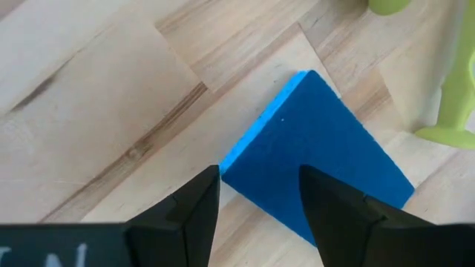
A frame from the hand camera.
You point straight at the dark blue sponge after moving 19mm right and 21mm up.
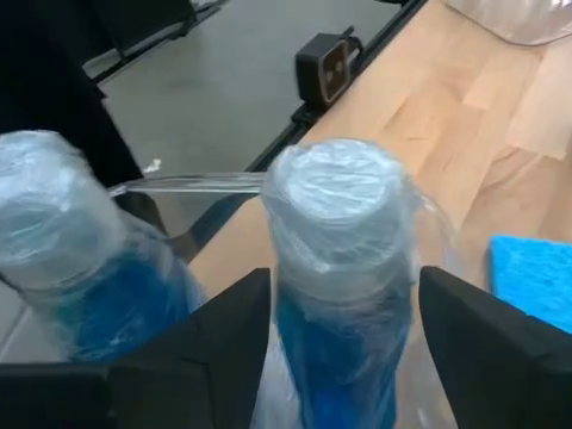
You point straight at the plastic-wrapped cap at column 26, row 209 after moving 71mm left and 29mm up.
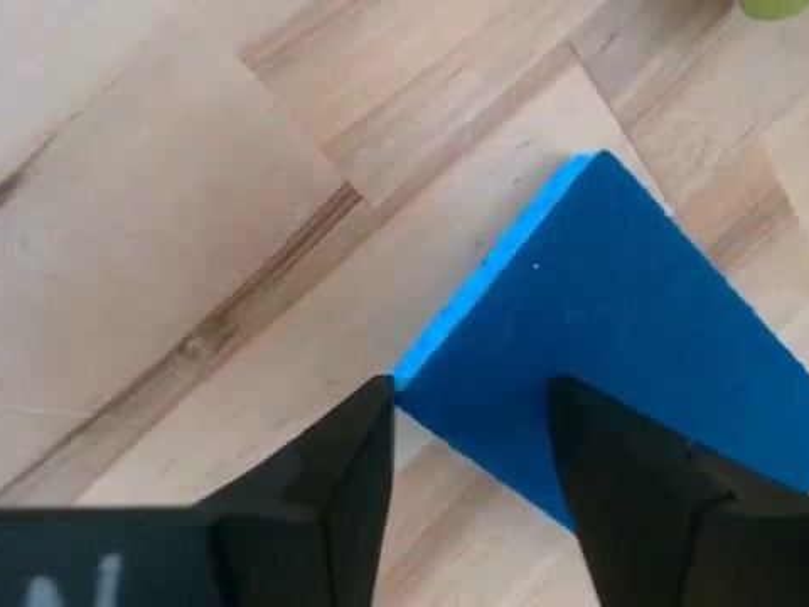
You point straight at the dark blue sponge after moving 22mm right and 21mm up.
